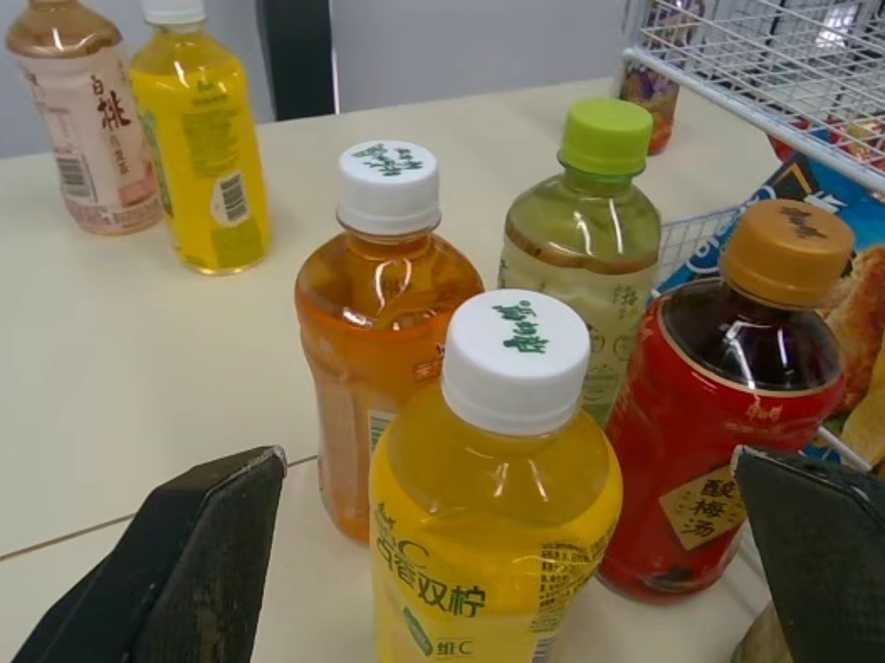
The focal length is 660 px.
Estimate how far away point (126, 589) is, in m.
0.062
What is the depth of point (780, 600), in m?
0.088
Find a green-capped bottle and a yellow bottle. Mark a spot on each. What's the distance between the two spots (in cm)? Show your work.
Green-capped bottle: pixel (586, 254), depth ≈ 23.5 cm
Yellow bottle: pixel (489, 521), depth ≈ 14.6 cm
Offset in the image plane ≈ 8.8 cm
Depth offset = 23.5 - 14.6 = 8.9 cm
Distance = √(offset in the image plane² + depth offset²) = √(8.8² + 8.9²) = 12.5 cm
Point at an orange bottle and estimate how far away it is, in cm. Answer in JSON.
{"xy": [385, 319], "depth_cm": 20.2}
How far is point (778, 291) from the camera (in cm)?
17.5
